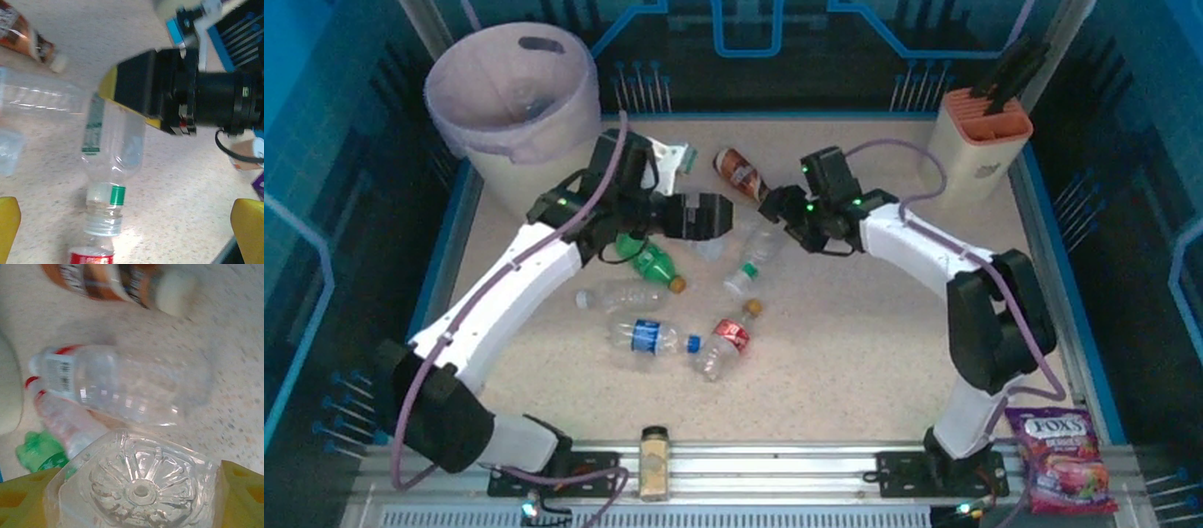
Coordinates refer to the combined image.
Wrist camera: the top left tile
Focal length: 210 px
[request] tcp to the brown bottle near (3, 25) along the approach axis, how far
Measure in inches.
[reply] 9.5in
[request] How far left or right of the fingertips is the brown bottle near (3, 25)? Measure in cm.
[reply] Left 16.1cm
